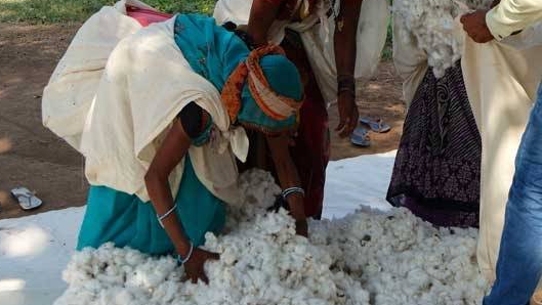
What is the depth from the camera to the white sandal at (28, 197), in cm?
379.9
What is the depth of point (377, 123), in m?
5.133
